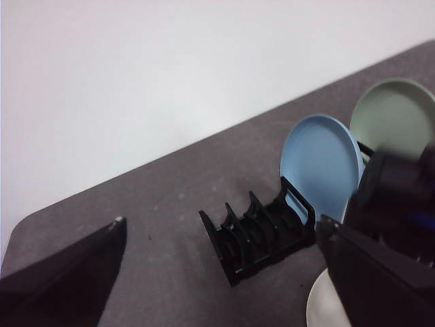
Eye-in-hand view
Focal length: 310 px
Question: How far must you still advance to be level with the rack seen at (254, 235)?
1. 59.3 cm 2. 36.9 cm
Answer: 2

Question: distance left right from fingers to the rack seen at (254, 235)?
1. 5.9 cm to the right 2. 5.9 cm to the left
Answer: 1

